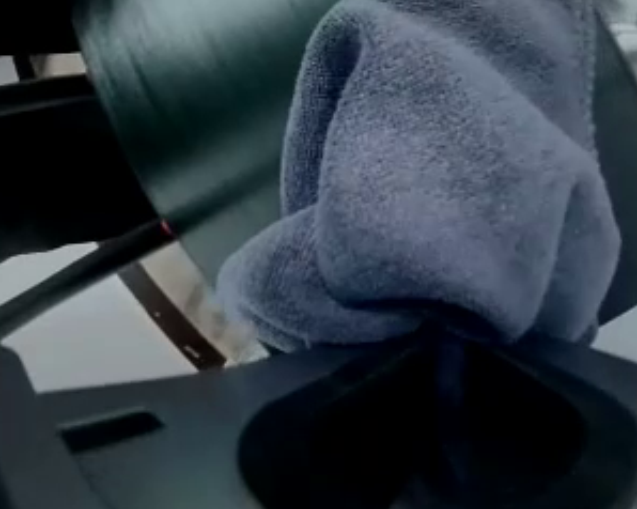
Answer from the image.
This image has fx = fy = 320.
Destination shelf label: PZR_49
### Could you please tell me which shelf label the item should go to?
PZR_49

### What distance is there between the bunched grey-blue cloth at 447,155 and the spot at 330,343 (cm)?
6.6 cm

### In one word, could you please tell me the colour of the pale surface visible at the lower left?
White

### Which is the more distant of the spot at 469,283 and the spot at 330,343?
The spot at 330,343

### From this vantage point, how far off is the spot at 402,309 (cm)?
9.7 cm

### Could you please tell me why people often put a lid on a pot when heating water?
A lid keeps heat and steam in, so the water boils sooner.

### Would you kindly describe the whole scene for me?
A soft, grey-blue cloth is bunched up just above the dark gripper at the bottom of the view. Behind it is a large, dark green, curved object with a slight sheen. A dark rod and some pale surfaces can be seen to the left.

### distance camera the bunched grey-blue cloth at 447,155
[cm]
7.8 cm

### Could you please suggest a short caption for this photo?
Bunched grey-blue cloth at a gripper

